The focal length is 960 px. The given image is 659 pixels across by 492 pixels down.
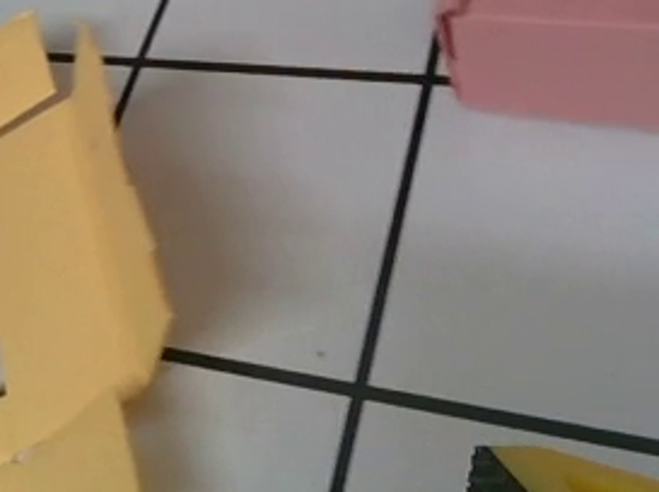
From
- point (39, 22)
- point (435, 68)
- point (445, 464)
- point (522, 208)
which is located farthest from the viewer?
point (39, 22)

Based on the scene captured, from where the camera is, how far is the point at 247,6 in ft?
1.062

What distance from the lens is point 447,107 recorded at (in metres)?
0.289

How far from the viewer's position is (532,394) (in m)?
0.244

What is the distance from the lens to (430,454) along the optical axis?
0.792ft

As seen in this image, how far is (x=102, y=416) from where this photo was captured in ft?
0.801

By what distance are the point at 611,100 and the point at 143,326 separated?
13.8 cm

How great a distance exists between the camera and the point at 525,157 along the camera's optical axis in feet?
0.905

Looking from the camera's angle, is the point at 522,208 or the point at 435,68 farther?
the point at 435,68

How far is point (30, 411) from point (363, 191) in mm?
113

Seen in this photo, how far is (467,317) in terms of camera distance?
0.840 ft

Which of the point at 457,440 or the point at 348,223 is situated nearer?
the point at 457,440

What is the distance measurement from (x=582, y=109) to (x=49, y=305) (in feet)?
0.528

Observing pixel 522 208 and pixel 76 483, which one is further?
pixel 522 208

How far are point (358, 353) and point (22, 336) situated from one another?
97 millimetres

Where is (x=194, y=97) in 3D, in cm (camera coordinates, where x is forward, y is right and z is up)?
(30.9, -4.4, 4.9)

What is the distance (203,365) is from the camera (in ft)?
0.862

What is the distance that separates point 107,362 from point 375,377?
0.239ft

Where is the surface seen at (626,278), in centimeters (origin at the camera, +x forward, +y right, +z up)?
(25.4, 7.4, -0.8)

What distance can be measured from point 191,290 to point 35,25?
0.111 metres

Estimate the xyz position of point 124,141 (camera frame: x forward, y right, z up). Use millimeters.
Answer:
(305, -67, 34)

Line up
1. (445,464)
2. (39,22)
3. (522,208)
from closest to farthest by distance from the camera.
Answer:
(445,464) < (522,208) < (39,22)

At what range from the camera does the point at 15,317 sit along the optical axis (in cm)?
27.5
